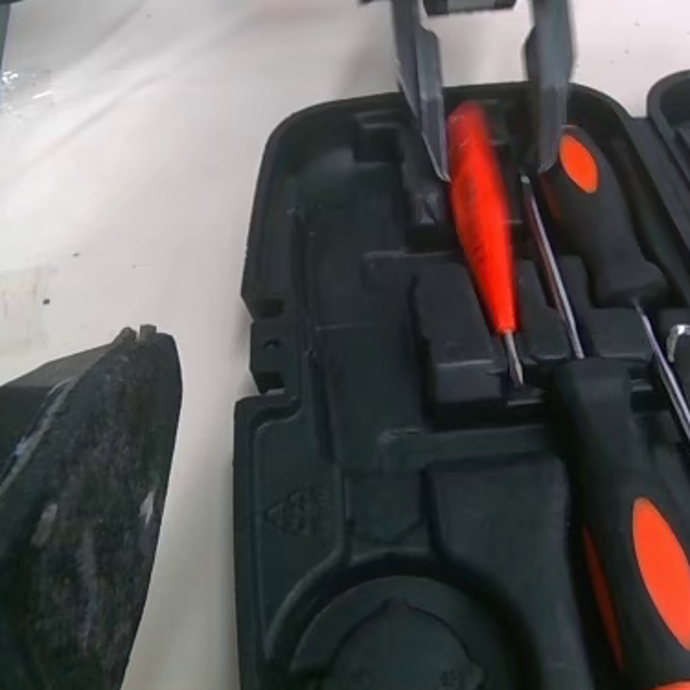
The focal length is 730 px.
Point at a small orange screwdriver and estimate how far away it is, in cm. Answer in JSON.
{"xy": [475, 175], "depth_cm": 25.7}
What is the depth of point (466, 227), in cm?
24.6
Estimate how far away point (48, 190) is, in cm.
31.5
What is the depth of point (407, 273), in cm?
25.1
